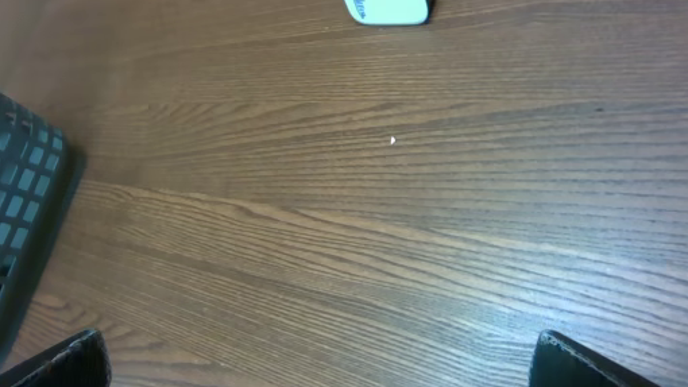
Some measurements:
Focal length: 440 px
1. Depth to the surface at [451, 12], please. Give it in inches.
17.6
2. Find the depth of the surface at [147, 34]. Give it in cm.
67.7
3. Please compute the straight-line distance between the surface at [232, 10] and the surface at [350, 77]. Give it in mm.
246
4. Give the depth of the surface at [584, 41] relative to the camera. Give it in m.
0.380
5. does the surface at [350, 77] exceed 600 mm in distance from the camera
No
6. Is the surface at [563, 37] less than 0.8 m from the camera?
Yes
